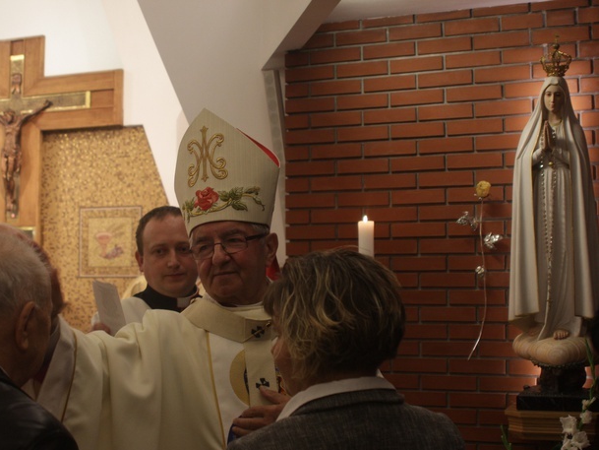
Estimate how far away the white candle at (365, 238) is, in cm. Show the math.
Endpoints: (366, 214), (366, 255)
Real size ≈ 17.4 cm
Size in the image = 255 - 214 = 41 px
Focal length ≈ 720 px
Distance = focal length × real size / size in the image = 720 × 17.4 / 41 = 305.6 cm
